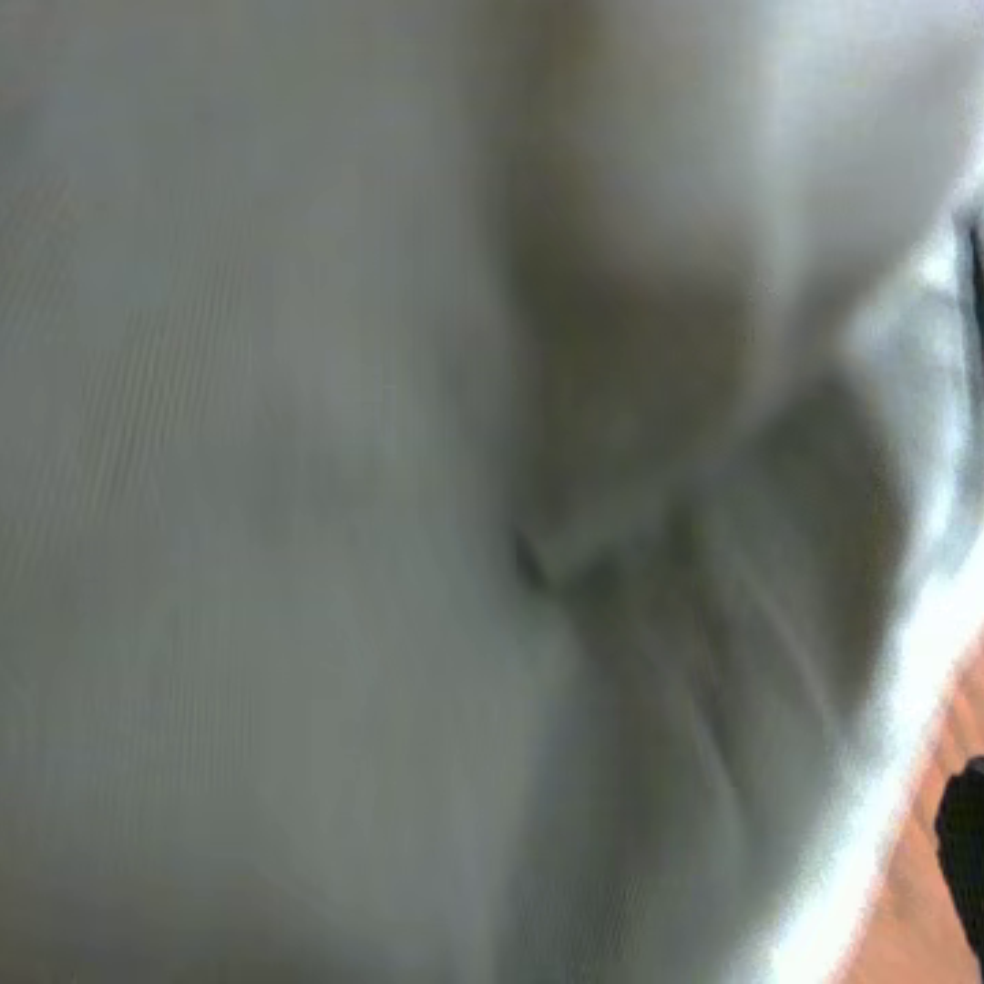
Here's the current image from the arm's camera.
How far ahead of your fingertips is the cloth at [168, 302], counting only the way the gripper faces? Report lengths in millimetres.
The axial distance from the jaws to the cloth at [168, 302] is 31 millimetres.
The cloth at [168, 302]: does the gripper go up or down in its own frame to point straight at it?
In the gripper's own frame, the vertical direction toward the cloth at [168, 302] is up.
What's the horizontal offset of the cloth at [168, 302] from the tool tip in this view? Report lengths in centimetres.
The lateral offset of the cloth at [168, 302] from the gripper fingertips is 4.0 centimetres to the left.
